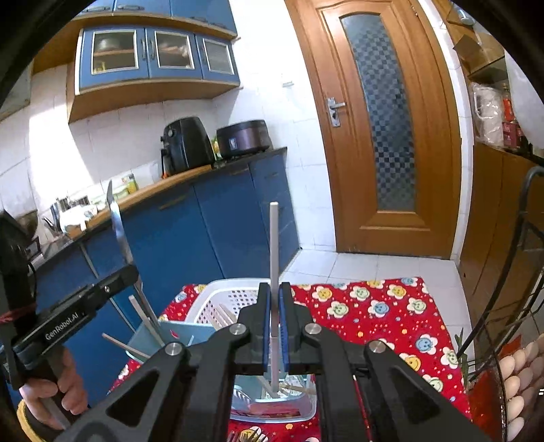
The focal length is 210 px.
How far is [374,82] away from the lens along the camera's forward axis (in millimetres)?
831

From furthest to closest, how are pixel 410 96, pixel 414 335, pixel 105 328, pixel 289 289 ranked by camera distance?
pixel 410 96 > pixel 105 328 > pixel 414 335 > pixel 289 289

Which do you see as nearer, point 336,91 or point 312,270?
point 336,91

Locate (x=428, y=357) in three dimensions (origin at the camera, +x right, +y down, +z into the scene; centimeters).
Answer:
(22.6, 17.5, 19.8)

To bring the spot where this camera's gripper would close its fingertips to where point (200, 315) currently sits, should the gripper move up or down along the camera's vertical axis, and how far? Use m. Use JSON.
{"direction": "down", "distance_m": 0.092}

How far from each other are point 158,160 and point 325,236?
1.262 metres

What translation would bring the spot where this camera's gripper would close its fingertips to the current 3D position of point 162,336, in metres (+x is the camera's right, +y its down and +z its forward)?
(-0.143, 0.092, 0.089)

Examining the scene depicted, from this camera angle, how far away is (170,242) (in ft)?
2.241

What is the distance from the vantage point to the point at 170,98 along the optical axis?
3.304ft

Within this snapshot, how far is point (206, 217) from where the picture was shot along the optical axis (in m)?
0.827

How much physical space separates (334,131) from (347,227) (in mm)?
640

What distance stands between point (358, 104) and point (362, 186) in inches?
19.95

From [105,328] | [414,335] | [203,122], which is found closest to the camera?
[414,335]

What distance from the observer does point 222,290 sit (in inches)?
14.00

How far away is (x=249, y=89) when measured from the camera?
3.919ft

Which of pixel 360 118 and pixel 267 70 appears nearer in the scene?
pixel 360 118

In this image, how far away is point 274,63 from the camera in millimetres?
1023

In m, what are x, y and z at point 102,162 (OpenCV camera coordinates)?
(-0.890, -0.386, 0.766)

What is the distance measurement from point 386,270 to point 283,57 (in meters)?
1.536

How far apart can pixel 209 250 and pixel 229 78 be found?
114.6 centimetres

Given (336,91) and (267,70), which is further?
(267,70)

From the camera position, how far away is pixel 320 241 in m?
1.563

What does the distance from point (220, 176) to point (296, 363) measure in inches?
35.18

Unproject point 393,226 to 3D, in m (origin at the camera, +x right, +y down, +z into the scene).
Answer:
(0.784, -0.062, 1.189)

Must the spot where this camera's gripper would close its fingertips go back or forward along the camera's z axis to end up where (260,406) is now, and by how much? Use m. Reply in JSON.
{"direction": "forward", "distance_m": 0.022}

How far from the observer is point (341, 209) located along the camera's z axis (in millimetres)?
1314

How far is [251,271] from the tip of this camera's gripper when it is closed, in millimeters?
999
